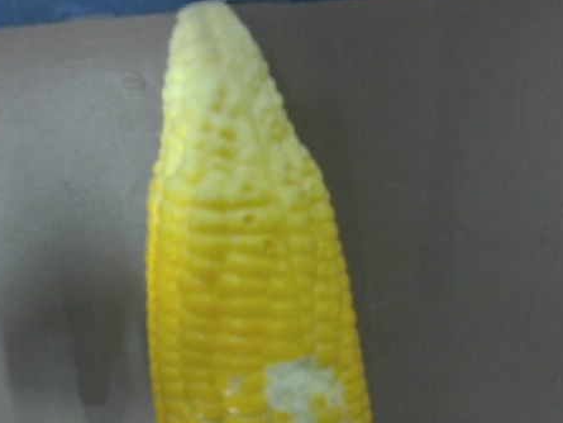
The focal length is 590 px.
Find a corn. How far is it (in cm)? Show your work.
Pixel: (263, 417)
Opposite edges: (149, 283), (344, 262)
Span in the image = √((344 - 149)² + (283 - 262)²) = 196 px
Physical span ≈ 4.1 cm
Distance from the camera = focal length × physical span / span in the image = 590 × 4.1 / 196 = 12.3 cm
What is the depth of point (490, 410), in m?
0.16
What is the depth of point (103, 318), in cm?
14.7
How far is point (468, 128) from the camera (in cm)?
13.7
